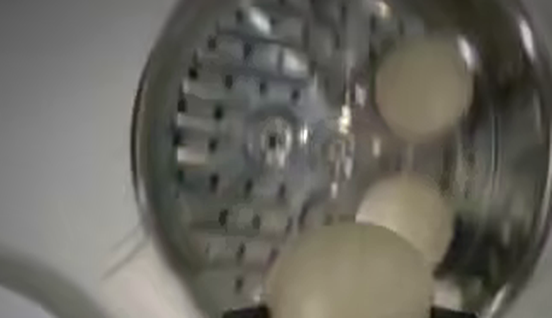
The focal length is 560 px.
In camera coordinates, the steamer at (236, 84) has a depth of 15 in.
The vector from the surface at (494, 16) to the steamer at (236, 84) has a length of 8 in.
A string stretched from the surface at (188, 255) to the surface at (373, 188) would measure 6 in.
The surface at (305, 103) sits 16 in from the camera.
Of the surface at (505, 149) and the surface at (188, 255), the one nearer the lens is the surface at (188, 255).
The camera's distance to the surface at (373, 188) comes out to 16 in.
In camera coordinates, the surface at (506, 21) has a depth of 15 in.
